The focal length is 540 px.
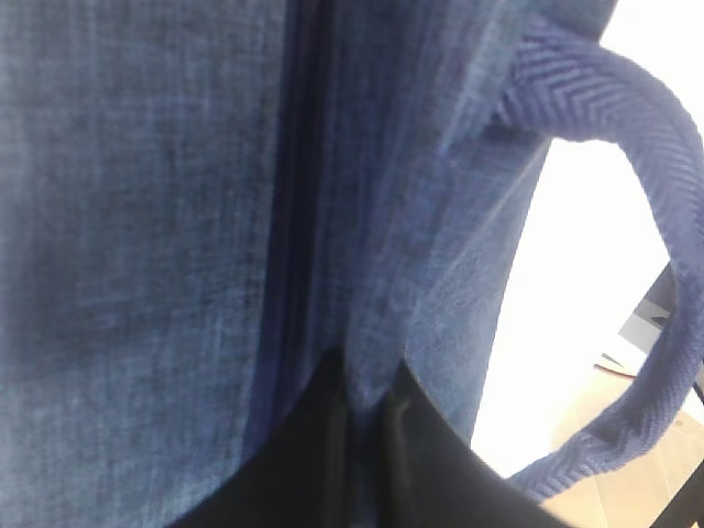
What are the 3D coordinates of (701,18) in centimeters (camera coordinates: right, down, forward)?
(14.8, -9.7, 23.0)

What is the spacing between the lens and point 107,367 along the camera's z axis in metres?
0.097

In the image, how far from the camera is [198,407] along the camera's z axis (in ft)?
0.368

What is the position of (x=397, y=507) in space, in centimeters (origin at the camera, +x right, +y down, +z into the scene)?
(0.5, 3.1, 6.5)

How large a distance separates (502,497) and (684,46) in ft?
0.783

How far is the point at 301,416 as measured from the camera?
3.53 inches

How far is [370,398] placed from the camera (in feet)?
0.313

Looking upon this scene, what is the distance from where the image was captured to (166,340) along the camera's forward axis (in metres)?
0.102

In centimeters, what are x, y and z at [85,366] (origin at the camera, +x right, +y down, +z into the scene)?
(-4.6, 2.1, 9.4)

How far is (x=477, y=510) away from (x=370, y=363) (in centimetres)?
4.4

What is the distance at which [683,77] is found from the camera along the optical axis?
0.240 m

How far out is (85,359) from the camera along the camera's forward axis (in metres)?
0.093

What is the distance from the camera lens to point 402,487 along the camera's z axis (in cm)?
6.9

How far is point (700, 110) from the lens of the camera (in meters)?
0.245
